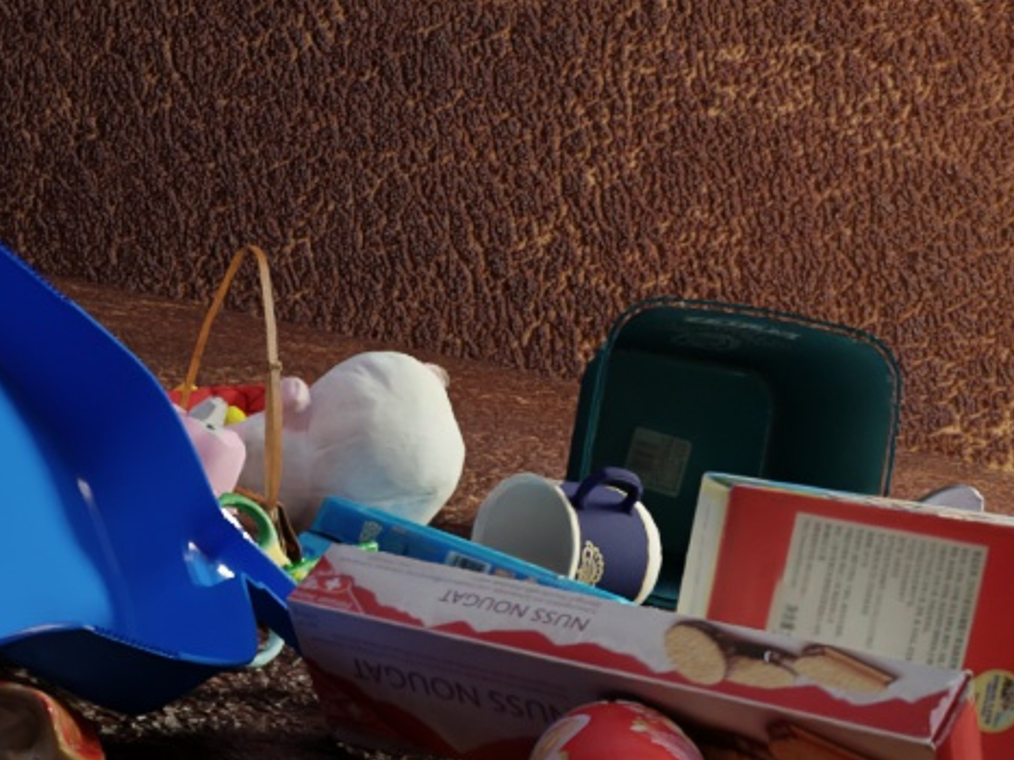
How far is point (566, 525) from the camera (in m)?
1.127
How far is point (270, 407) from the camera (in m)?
1.020
